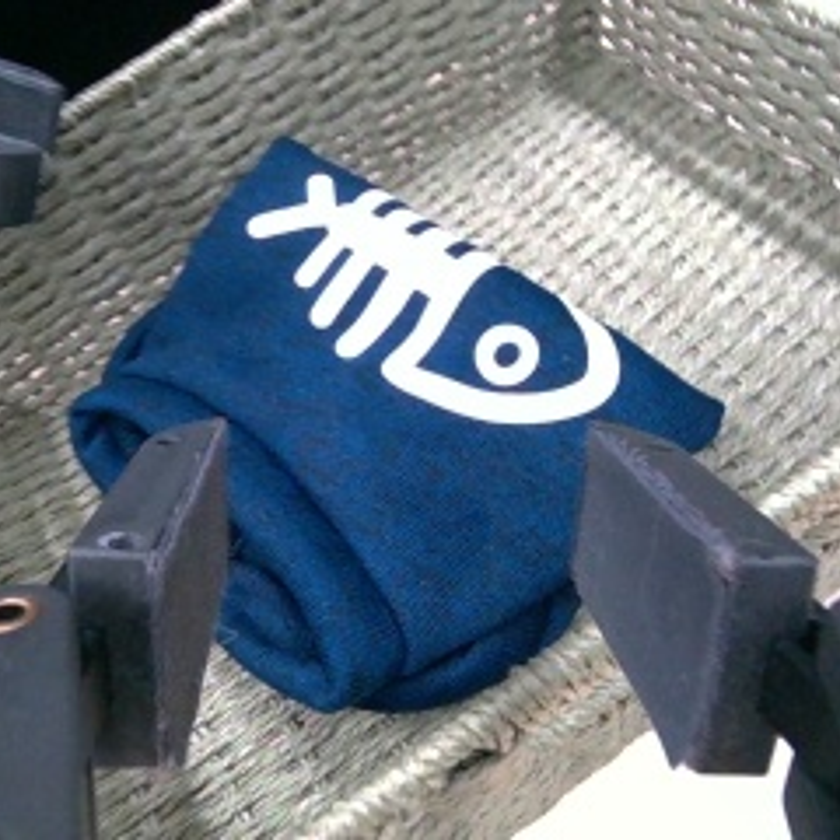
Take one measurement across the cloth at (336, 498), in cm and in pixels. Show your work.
True size ≈ 15.6 cm
Edge pixels: (226, 649), (505, 268)
Size in pixels = sqrt((505 - 226)^2 + (649 - 268)^2) = 472 px
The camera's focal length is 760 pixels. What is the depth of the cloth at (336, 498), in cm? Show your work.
Depth = focal length * true size / size in pixels = 760 * 15.6 / 472 = 25.1 cm
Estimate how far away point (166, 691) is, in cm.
7.6
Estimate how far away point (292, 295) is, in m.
0.295
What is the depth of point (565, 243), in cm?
32.9
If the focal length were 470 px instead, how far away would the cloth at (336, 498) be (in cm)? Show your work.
Depth = focal length * true size / size in pixels = 470 * 15.6 / 472 = 15.5 cm
